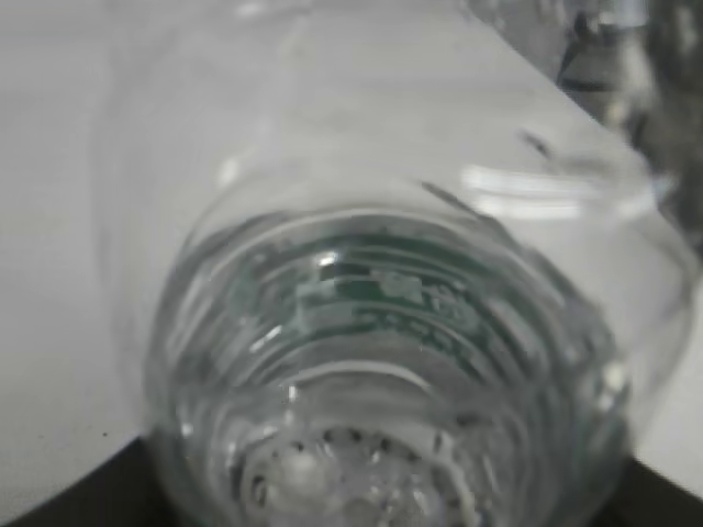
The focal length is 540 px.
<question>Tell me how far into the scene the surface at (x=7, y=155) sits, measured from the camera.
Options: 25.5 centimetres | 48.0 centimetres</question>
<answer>25.5 centimetres</answer>
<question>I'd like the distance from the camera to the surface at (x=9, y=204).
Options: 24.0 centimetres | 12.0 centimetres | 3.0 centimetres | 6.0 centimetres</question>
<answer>24.0 centimetres</answer>
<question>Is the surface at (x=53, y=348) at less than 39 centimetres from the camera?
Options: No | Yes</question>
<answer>Yes</answer>
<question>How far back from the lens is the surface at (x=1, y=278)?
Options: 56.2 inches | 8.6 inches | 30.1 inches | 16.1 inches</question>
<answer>8.6 inches</answer>
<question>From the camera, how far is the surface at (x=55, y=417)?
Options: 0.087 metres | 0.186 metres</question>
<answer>0.186 metres</answer>
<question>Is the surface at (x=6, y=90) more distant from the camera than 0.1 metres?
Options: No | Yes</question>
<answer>Yes</answer>
